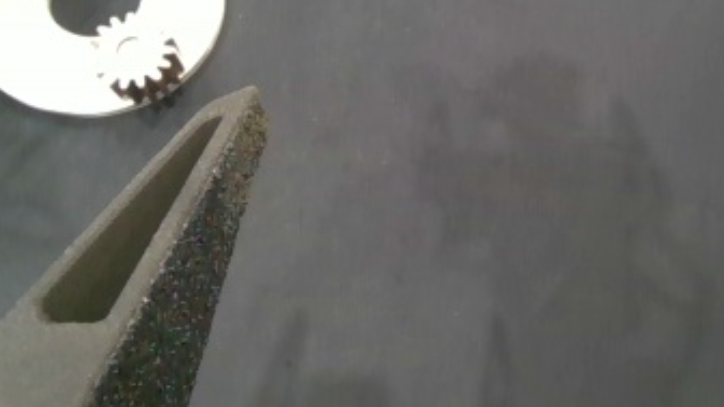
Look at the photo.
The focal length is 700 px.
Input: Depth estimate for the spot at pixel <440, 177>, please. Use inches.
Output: 15.4
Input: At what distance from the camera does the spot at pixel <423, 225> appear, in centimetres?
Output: 38.7
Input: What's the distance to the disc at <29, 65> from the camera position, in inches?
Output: 15.7
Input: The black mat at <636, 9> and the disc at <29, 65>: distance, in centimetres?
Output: 35.2
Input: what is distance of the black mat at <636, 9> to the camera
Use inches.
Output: 16.3
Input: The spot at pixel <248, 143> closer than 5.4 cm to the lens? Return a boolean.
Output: false
